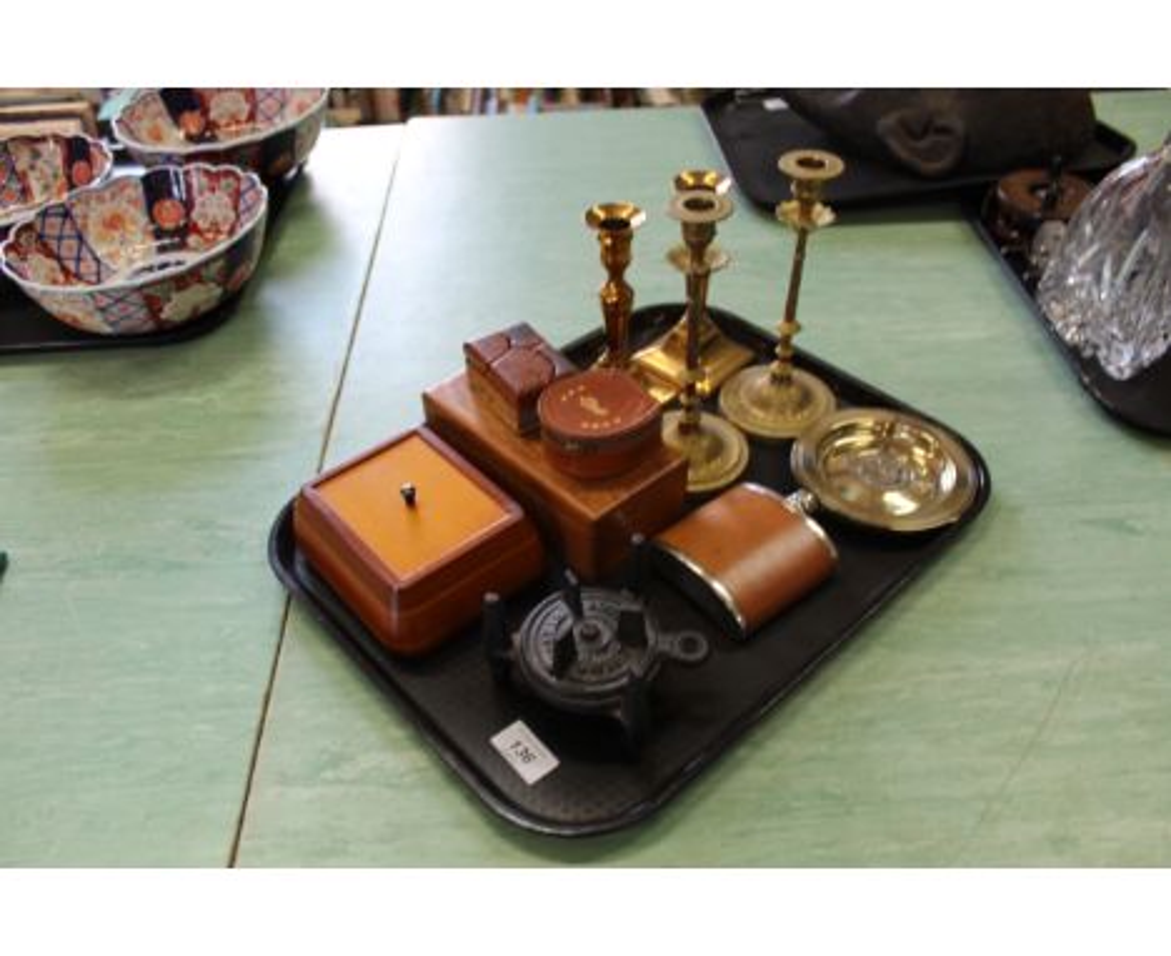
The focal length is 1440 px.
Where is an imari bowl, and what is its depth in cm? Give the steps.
Location: (223, 126)
Edge pixels: (113, 126), (319, 126)
Size in the image = 319 - 113 = 206 px
Actual size ≈ 20.1 cm
Distance = focal length × actual size / size in the image = 1440 × 20.1 / 206 = 140.5 cm
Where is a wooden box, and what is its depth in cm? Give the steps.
Location: (559, 494)
Edge pixels: (424, 409), (656, 531)
Size in the image = √((656 - 424)² + (531 - 409)²) = 262 px
Actual size ≈ 16.7 cm
Distance = focal length × actual size / size in the image = 1440 × 16.7 / 262 = 91.8 cm
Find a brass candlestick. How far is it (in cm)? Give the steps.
Location: (691, 419)
Edge pixels: (694, 191), (706, 489)
Size in the image = √((706 - 694)² + (489 - 191)²) = 298 px
Actual size ≈ 20.8 cm
Distance = focal length × actual size / size in the image = 1440 × 20.8 / 298 = 100.5 cm
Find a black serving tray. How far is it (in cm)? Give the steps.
Location: (674, 691)
Edge pixels: (424, 737), (984, 501)
Size in the image = √((984 - 424)² + (737 - 501)²) = 608 px
Actual size ≈ 36.3 cm
Distance = focal length × actual size / size in the image = 1440 × 36.3 / 608 = 86.0 cm
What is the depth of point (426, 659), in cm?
88.1
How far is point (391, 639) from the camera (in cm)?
87.6
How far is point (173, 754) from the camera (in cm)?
86.1
